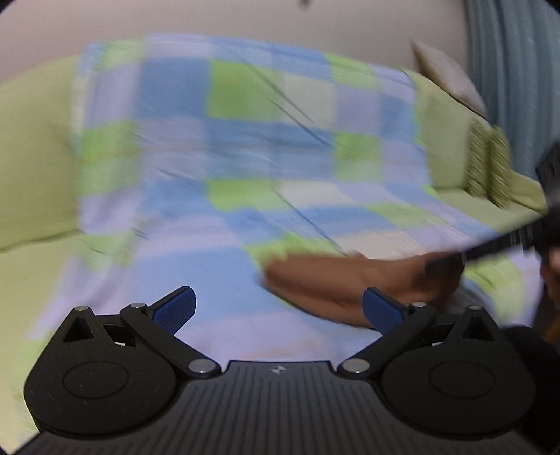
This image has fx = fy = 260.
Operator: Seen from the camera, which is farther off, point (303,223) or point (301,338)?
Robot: Point (303,223) is farther.
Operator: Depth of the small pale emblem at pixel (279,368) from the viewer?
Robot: About 6.0cm from the camera.
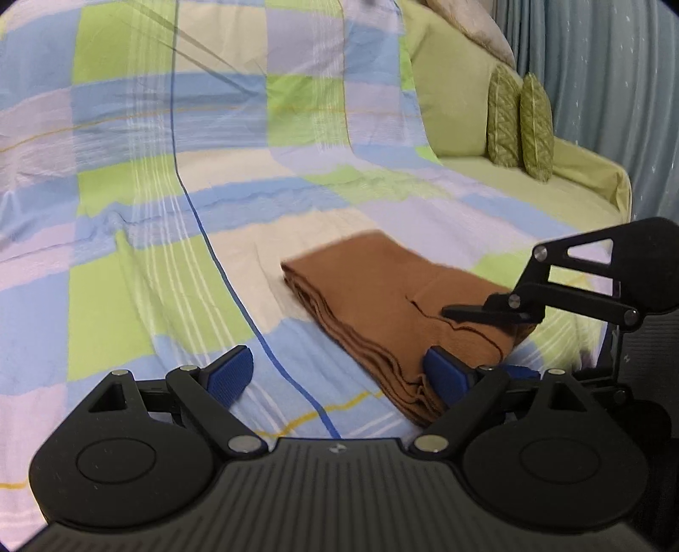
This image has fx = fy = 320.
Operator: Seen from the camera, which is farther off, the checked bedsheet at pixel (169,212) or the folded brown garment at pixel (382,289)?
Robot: The checked bedsheet is farther.
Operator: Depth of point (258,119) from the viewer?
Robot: About 50.5cm from the camera.
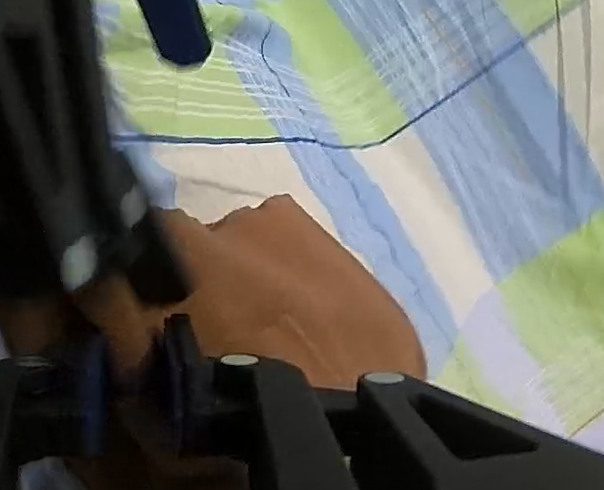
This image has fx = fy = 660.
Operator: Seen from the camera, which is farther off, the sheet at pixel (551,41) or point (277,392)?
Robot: The sheet at pixel (551,41) is farther.
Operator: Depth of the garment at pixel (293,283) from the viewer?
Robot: About 21.5cm from the camera.
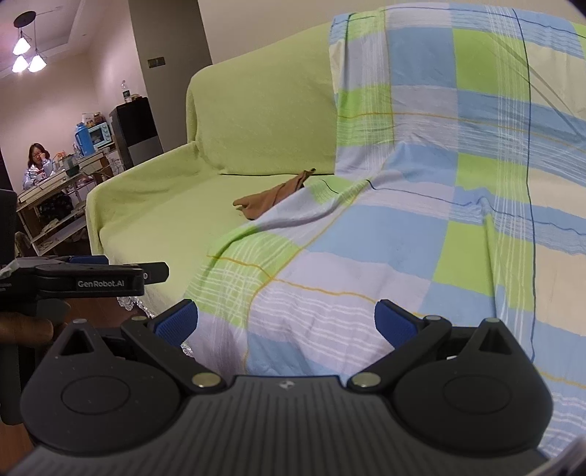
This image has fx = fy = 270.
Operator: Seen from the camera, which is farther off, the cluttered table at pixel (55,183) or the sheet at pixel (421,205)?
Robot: The cluttered table is farther.
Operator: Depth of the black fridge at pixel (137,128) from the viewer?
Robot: About 194.8cm from the camera.
